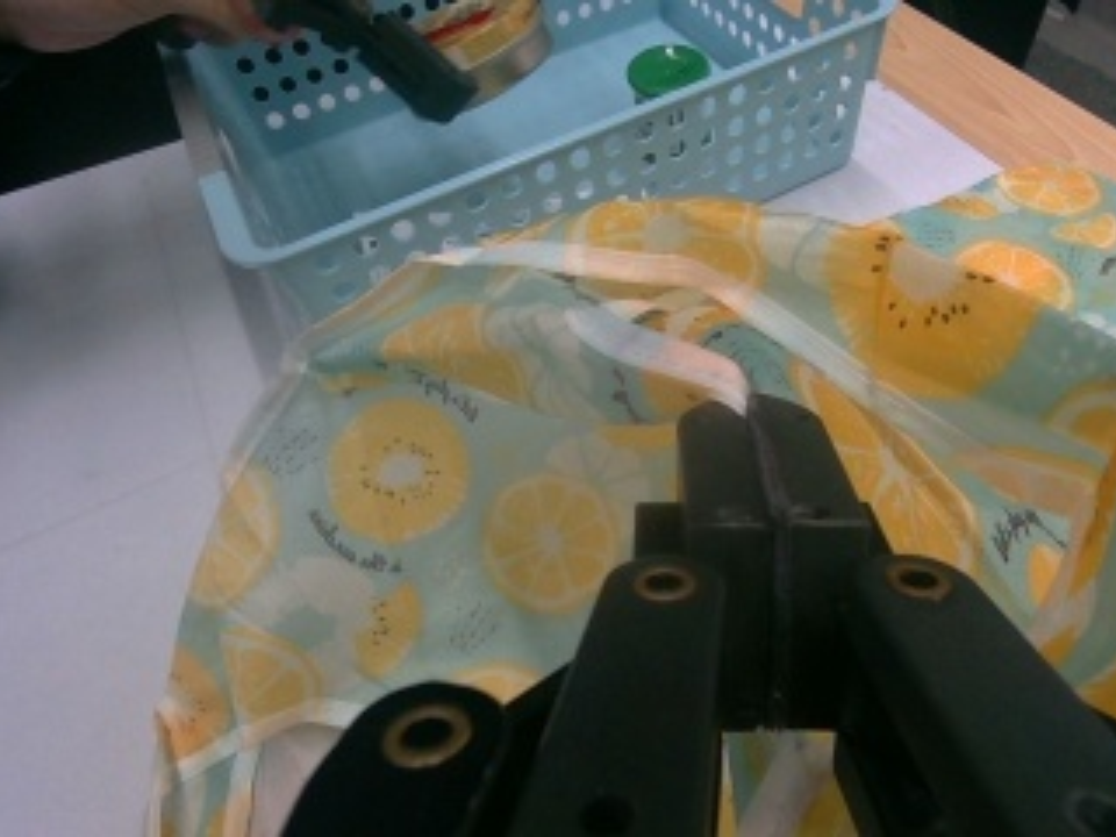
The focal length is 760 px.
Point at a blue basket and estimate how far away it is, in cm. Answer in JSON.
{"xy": [350, 186], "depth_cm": 41.0}
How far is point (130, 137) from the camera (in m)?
0.472
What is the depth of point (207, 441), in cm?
32.0
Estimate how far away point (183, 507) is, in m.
0.301
